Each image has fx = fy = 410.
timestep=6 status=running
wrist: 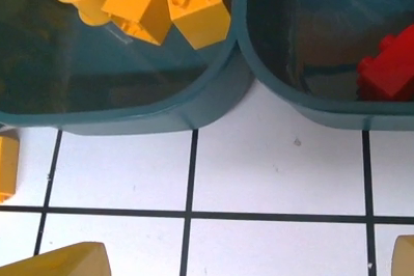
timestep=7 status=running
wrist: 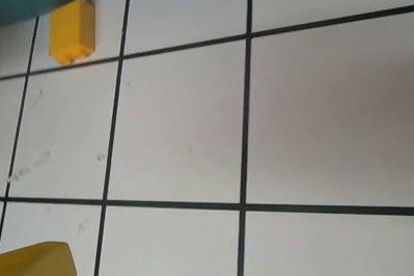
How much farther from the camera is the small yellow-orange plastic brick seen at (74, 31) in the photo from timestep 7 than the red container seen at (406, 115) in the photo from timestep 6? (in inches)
5.5 in
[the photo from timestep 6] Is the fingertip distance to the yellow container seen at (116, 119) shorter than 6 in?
Yes
